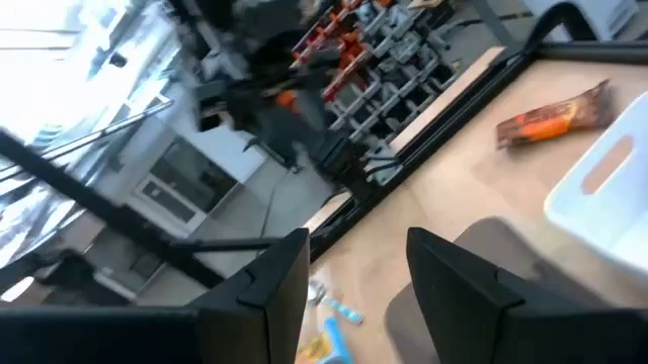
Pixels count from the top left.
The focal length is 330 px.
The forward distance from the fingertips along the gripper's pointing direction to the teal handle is 31.6cm.
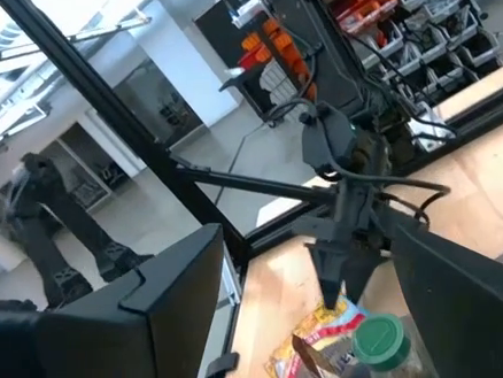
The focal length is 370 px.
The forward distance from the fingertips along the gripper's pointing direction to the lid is 11.8cm.
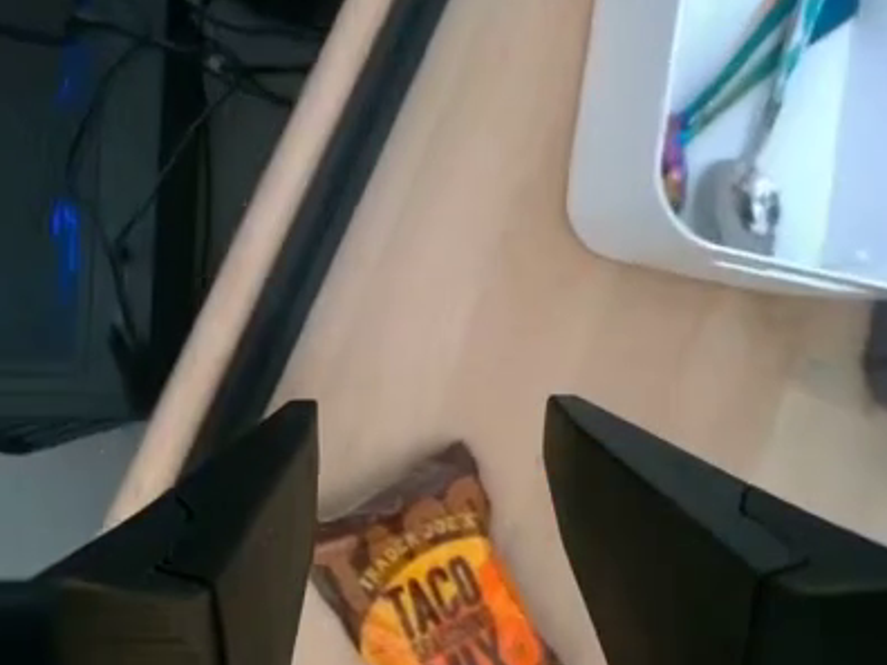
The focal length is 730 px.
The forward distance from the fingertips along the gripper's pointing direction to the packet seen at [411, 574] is 11.9cm.
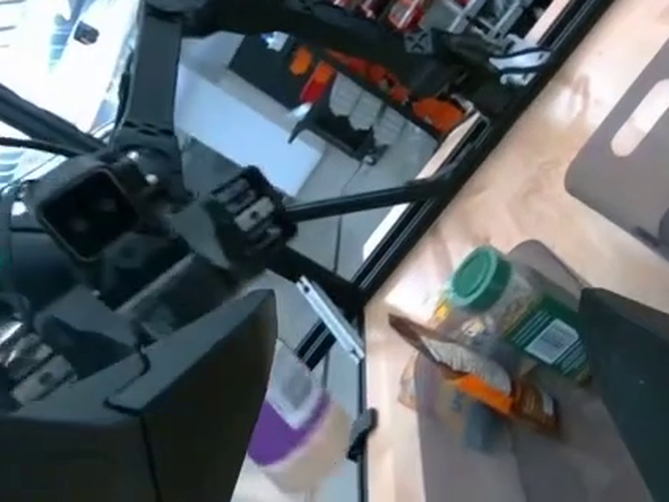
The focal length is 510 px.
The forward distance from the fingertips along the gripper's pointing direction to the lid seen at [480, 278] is 18.4cm.
